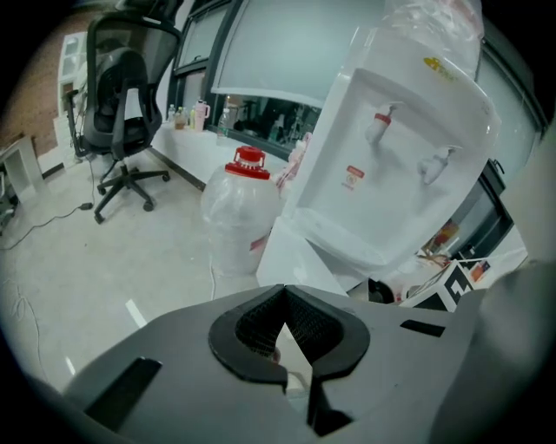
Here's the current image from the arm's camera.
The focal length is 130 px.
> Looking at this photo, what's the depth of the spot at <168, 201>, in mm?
754 mm
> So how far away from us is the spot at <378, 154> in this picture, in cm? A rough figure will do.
18 cm
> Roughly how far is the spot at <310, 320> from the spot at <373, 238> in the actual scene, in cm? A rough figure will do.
26 cm
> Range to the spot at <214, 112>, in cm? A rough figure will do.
94 cm
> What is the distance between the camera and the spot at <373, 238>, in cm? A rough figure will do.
25 cm
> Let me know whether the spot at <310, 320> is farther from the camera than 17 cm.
no
